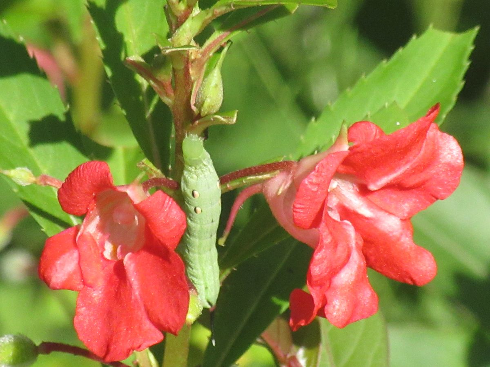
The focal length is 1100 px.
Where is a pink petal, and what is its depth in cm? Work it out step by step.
Pixel: (340, 275)
Opposite edges: (326, 213), (348, 323)
Apparent span = sqrt((348 - 326)^2 + (323 - 213)^2) = 112 px
Physical span: about 1.8 cm
Depth = focal length * physical span / apparent span = 1100 * 1.8 / 112 = 17.7 cm
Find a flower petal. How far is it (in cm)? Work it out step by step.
Pixel: (405, 164)
Opposite edges: (343, 162), (462, 168)
Apparent span = sqrt((462 - 343)^2 + (168 - 162)^2) = 119 px
Physical span: about 2.0 cm
Depth = focal length * physical span / apparent span = 1100 * 2.0 / 119 = 18.5 cm
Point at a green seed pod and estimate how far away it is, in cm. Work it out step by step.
Pixel: (211, 89)
Opposite edges: (203, 116), (227, 44)
Apparent span = sqrt((227 - 203)^2 + (116 - 44)^2) = 76 px
Physical span: about 1.2 cm
Depth = focal length * physical span / apparent span = 1100 * 1.2 / 76 = 17.4 cm
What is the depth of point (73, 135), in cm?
21.2
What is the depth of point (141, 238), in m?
0.18
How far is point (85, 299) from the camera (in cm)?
17.9
